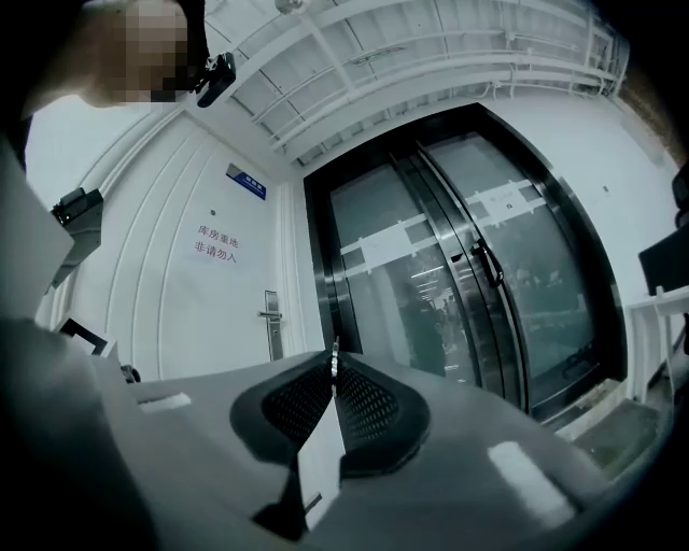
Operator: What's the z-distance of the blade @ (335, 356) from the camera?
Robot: Maybe 3.9 inches.
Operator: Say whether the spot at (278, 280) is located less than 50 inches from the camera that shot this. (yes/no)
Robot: yes
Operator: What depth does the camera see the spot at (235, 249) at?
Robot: 25.7 inches, roughly.
